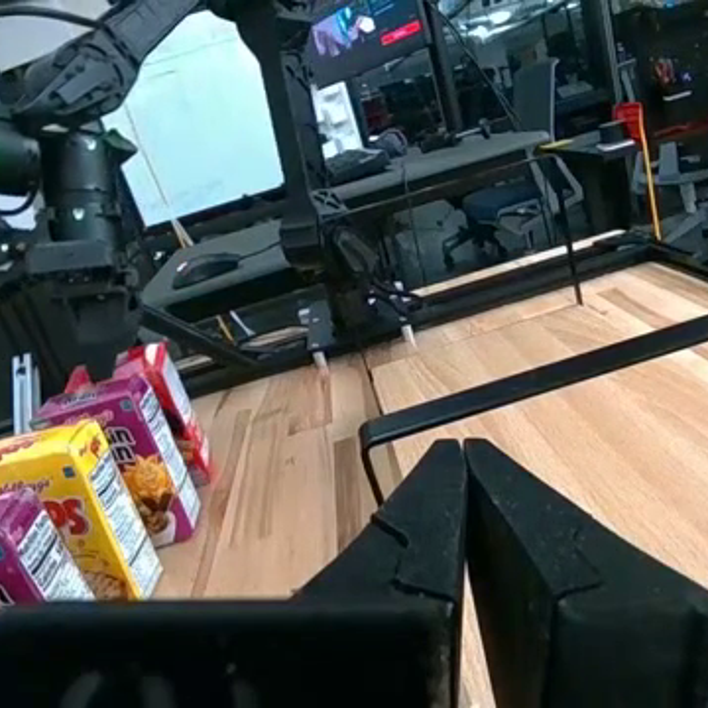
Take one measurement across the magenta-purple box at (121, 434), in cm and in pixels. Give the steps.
Physical span ≈ 12.5 cm
Opposite edges: (78, 391), (199, 510)
Span in the image = √((199 - 78)² + (510 - 391)²) = 170 px
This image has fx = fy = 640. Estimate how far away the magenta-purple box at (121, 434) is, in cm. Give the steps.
Depth = focal length · physical span / span in the image = 640 · 12.5 / 170 = 47.1 cm
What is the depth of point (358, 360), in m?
0.72
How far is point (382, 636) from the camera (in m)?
0.04
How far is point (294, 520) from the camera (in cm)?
45.7
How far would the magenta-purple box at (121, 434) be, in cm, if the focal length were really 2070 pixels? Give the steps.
Depth = focal length · physical span / span in the image = 2070 · 12.5 / 170 = 152.2 cm
